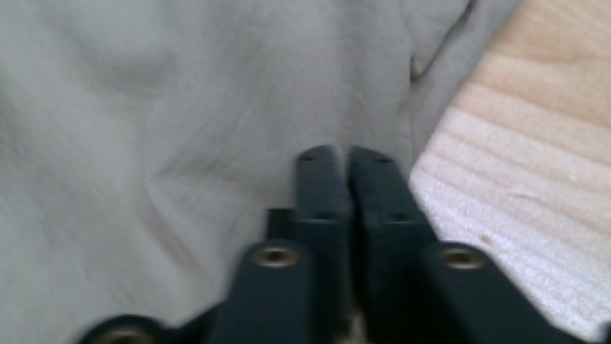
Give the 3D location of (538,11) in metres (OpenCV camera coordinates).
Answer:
(0.072, -0.050, 0.142)

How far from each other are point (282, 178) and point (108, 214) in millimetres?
38

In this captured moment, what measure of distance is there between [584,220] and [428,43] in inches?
2.37

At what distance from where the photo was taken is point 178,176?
100 millimetres

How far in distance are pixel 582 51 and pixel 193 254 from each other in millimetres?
126

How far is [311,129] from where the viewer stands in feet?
0.349

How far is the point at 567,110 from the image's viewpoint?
0.128 meters

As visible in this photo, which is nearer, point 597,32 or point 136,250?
point 136,250

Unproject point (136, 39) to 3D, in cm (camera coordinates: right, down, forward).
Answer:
(-4.4, -3.5, 12.0)

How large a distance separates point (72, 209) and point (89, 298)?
20 mm

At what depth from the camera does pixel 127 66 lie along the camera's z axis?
0.116 m

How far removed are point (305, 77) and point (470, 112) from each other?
1.86 inches

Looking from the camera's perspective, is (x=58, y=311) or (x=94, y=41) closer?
(x=58, y=311)

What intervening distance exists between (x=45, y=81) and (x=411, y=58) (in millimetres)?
92

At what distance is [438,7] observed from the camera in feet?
0.412

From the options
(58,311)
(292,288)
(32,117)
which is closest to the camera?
(292,288)

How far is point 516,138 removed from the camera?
125mm

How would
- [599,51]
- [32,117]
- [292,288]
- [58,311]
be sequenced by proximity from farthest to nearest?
[599,51], [32,117], [58,311], [292,288]

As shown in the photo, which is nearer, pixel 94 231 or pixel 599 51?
pixel 94 231

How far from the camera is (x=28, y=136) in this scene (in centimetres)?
10.7

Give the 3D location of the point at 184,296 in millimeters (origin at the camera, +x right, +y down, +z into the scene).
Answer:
(-23, 24, 89)

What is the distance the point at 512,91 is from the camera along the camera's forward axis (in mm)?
131

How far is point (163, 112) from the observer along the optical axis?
109mm
